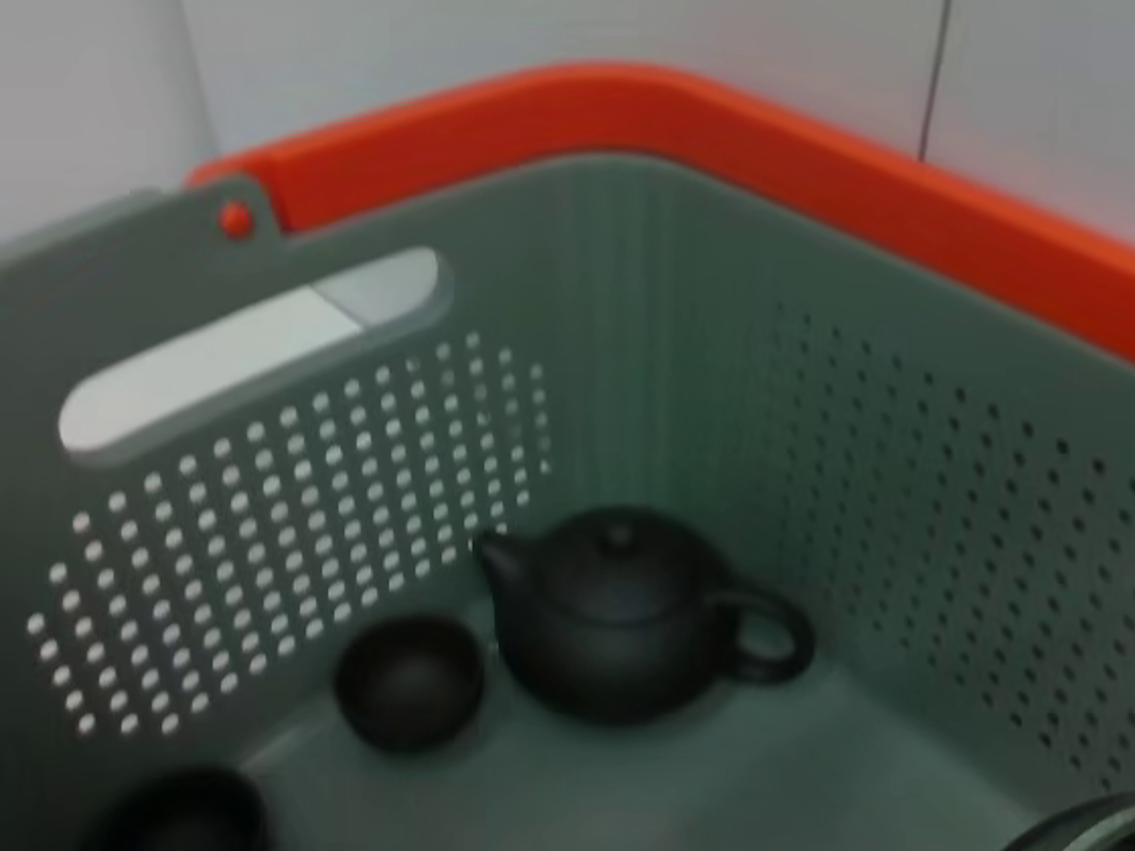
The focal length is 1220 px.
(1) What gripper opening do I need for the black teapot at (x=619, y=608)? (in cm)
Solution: 8.5 centimeters
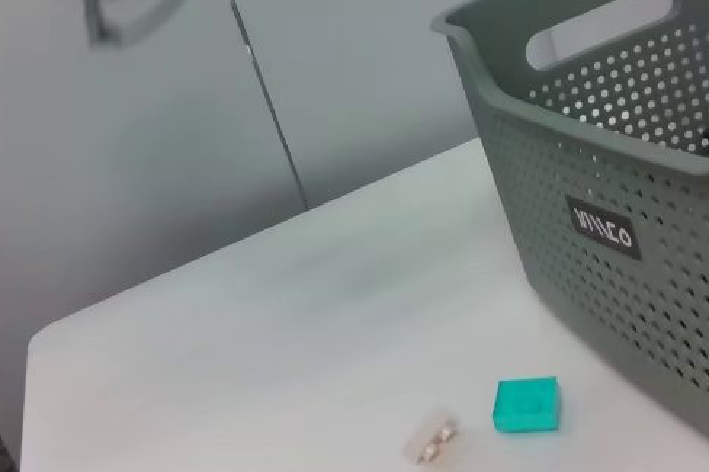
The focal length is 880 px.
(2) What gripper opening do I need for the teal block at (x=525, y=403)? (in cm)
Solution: 3.5 centimeters
